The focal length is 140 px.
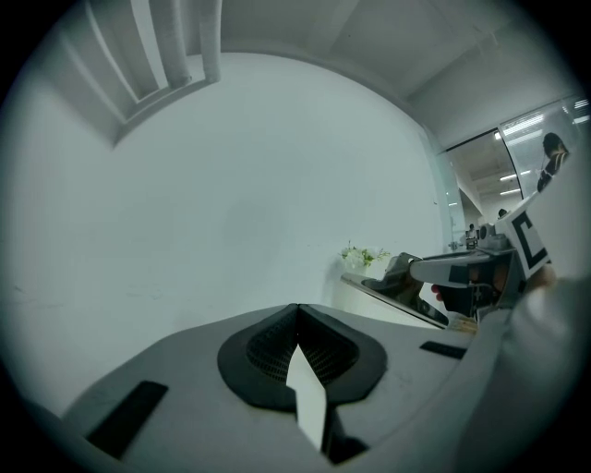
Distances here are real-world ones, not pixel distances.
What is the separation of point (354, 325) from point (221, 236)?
501 mm

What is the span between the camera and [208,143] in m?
0.468

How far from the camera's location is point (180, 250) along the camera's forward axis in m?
0.416

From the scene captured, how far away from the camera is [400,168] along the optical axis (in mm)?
825

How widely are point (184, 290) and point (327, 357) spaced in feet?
1.828

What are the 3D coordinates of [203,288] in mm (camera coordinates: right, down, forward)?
(-334, 192, 430)

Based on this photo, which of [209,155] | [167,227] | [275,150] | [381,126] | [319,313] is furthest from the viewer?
[381,126]

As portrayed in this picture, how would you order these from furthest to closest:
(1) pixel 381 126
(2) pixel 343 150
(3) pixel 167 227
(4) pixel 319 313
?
1. (1) pixel 381 126
2. (2) pixel 343 150
3. (3) pixel 167 227
4. (4) pixel 319 313

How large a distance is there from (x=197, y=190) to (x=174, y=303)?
0.434 m

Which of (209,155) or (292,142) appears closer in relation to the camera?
(209,155)

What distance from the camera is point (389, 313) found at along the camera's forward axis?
50.0 centimetres

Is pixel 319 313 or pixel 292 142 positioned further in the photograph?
pixel 292 142

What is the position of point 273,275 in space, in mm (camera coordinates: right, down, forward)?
(-86, 152, 511)

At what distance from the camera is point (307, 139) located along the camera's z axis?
60.5cm

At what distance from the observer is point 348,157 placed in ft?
2.204

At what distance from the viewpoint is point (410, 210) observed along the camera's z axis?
2.661 ft

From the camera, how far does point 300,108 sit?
61.4 centimetres

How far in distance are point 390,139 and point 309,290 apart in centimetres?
121.5

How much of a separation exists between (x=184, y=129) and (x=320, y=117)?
707 millimetres

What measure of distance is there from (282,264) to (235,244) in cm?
19.1

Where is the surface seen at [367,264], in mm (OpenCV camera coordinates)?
(253, 103, 457)

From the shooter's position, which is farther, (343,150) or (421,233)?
(421,233)

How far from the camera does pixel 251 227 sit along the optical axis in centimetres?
50.1
